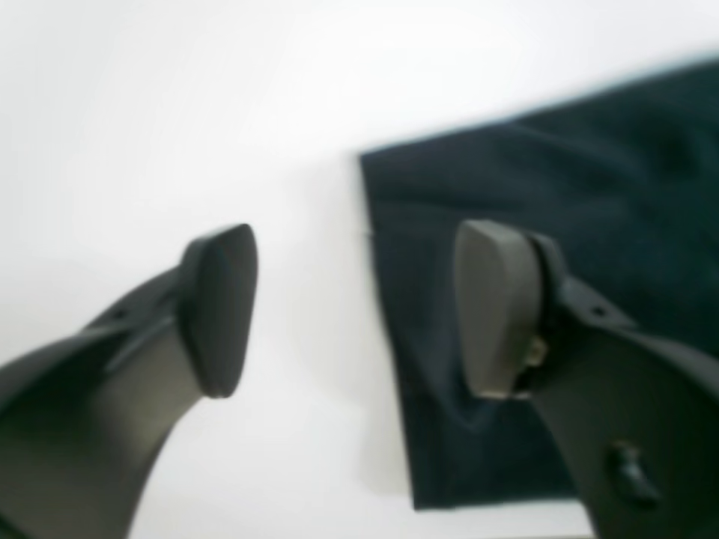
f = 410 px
Distance (the surface at column 352, row 503, the surface at column 490, row 70) = 0.22 m.
depth reading for the surface at column 317, row 103 = 0.20 m.
viewer distance to the surface at column 490, row 70 = 0.18 m.
the surface at column 352, row 503 camera depth = 0.21 m.
dist the surface at column 317, row 103 to the surface at column 46, row 287 = 0.19 m.
the surface at column 186, row 169 to the surface at column 148, row 262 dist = 0.05 m.
depth reading for the surface at column 186, row 169 = 0.21 m.
the surface at column 46, row 287 z-depth = 0.24 m.
